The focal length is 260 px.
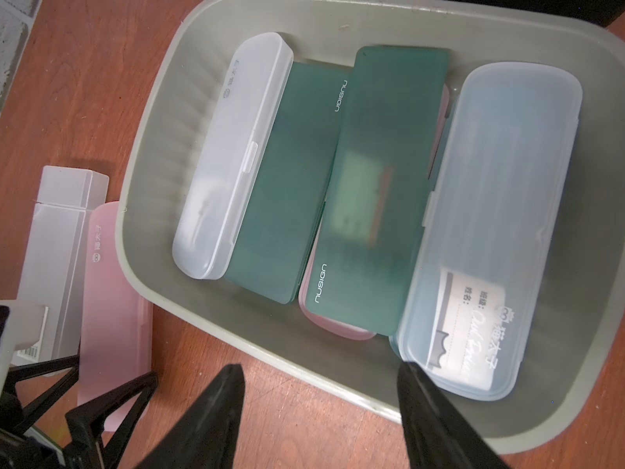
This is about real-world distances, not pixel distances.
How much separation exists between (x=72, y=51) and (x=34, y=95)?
7.6cm

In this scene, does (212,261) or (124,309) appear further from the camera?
(124,309)

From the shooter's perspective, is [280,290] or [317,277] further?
[280,290]

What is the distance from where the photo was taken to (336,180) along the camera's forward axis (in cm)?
20.3

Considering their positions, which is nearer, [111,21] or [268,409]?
[268,409]

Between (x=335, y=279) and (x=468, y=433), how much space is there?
0.450ft

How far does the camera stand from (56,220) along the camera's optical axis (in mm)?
304

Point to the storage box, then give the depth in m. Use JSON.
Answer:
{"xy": [142, 170], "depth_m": 0.239}

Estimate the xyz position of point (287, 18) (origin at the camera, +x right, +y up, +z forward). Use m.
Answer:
(-0.021, 0.175, 0.227)

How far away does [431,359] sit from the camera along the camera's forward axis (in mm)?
178

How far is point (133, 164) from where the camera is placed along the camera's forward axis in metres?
0.230

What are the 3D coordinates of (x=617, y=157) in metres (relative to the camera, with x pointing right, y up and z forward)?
(0.181, 0.043, 0.146)

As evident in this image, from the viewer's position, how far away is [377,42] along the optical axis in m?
0.218

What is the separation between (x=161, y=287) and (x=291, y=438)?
0.170 m

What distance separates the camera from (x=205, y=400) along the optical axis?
77mm

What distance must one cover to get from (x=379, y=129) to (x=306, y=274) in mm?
125

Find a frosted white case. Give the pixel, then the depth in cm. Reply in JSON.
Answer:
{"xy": [61, 227], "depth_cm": 30.2}

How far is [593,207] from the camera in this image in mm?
153

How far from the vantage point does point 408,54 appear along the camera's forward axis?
0.657 ft
